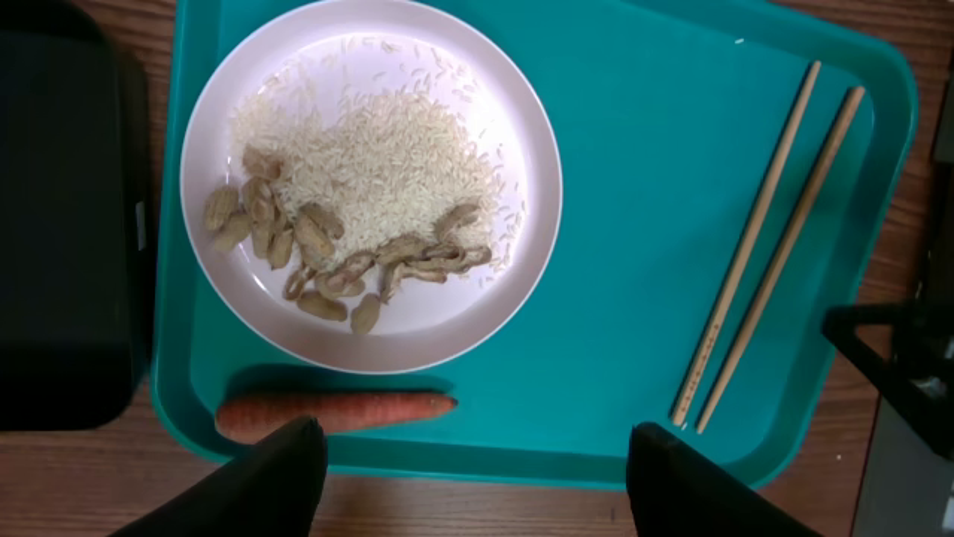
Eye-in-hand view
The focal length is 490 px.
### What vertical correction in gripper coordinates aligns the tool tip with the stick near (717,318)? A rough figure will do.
The up/down move of the end effector in its own frame that lines it up with the stick near (717,318) is 9 centimeters down.

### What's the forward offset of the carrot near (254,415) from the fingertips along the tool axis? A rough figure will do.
12 centimeters.

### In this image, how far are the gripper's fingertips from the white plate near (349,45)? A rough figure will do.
Looks like 21 centimeters.

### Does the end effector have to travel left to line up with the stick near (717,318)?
no

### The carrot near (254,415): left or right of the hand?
Left, as far as I can tell.

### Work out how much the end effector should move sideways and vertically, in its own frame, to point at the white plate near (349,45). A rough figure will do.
Move the gripper 6 centimeters to the left and 7 centimeters up.

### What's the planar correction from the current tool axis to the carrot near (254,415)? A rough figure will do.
The in-plane displacement from the gripper axis to the carrot near (254,415) amounts to 12 centimeters to the left and 11 centimeters down.

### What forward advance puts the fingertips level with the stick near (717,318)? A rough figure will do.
The stick near (717,318) is 19 centimeters ahead.

